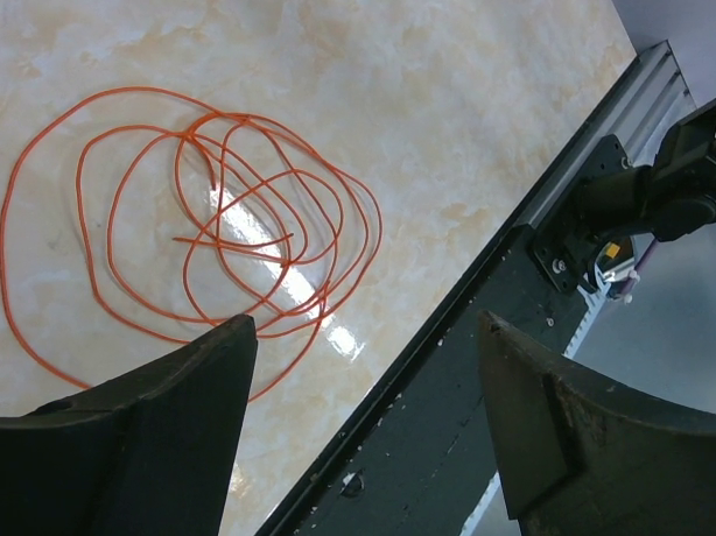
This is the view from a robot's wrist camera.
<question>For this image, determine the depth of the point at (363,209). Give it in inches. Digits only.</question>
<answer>13</answer>
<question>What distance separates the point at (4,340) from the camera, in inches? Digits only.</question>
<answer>9</answer>
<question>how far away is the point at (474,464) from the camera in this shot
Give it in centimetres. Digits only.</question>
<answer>35</answer>
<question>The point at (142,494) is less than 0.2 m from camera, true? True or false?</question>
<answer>True.</answer>
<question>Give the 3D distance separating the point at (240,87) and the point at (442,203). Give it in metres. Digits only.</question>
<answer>0.17</answer>
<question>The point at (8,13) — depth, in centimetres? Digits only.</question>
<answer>23</answer>
